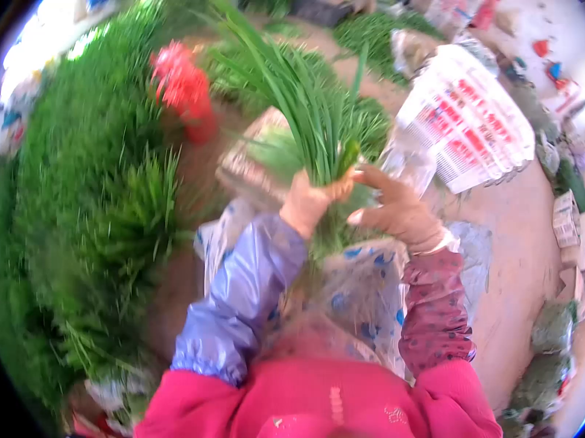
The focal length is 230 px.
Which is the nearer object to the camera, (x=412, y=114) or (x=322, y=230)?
(x=322, y=230)

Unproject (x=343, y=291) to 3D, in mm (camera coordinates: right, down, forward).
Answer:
(115, 169, 495)

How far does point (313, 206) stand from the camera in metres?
0.309

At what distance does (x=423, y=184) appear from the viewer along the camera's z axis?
102.4 cm

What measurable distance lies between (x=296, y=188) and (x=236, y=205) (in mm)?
335

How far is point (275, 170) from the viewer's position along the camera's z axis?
71.7cm

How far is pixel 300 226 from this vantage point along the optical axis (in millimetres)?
314

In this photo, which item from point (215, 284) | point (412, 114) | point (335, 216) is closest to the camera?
point (215, 284)

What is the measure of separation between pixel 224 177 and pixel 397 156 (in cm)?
80.2

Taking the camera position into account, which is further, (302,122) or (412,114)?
(412,114)

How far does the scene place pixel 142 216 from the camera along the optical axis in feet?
1.633

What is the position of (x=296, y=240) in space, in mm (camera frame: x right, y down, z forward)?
(5, 30, 313)

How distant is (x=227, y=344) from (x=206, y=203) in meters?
0.764

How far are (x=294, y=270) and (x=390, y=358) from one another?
0.968 ft

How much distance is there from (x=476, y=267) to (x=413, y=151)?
0.783 m

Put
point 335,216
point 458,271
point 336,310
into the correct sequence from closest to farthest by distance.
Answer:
1. point 458,271
2. point 335,216
3. point 336,310

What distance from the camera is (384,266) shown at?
1.583 feet

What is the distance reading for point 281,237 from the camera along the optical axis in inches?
12.08

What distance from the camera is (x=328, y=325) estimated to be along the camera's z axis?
380mm

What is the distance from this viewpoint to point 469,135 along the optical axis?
74.6 centimetres

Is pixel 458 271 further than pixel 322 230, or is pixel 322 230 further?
pixel 322 230

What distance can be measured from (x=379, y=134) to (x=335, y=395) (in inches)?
42.79

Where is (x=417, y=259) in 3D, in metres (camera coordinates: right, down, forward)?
(0.179, 0.060, 0.284)
